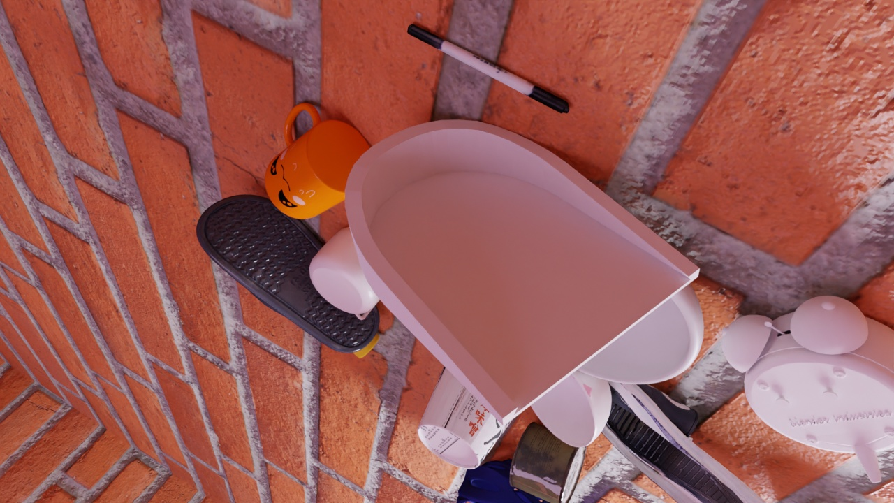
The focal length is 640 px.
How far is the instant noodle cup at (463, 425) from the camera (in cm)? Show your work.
Opposite edges: (429, 400), (489, 453)
Actual size across the view ~ 10.1 cm
Apparent size = sqrt((489 - 429)**2 + (453 - 400)**2) = 80 px
Depth = focal length * actual size / apparent size = 640 * 10.1 / 80 = 80.8 cm
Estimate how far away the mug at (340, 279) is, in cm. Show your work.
Opposite edges: (330, 239), (364, 319)
Actual size across the view ~ 10.7 cm
Apparent size = sqrt((364 - 330)**2 + (319 - 239)**2) = 87 px
Depth = focal length * actual size / apparent size = 640 * 10.7 / 87 = 78.7 cm
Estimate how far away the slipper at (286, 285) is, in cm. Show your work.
Opposite edges: (213, 204), (375, 343)
Actual size across the view ~ 28.0 cm
Apparent size = sqrt((375 - 213)**2 + (343 - 204)**2) = 213 px
Depth = focal length * actual size / apparent size = 640 * 28.0 / 213 = 84.1 cm
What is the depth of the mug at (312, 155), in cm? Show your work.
Opposite edges: (337, 120), (289, 216)
Actual size across the view ~ 11.4 cm
Apparent size = sqrt((337 - 289)**2 + (216 - 120)**2) = 107 px
Depth = focal length * actual size / apparent size = 640 * 11.4 / 107 = 68.2 cm
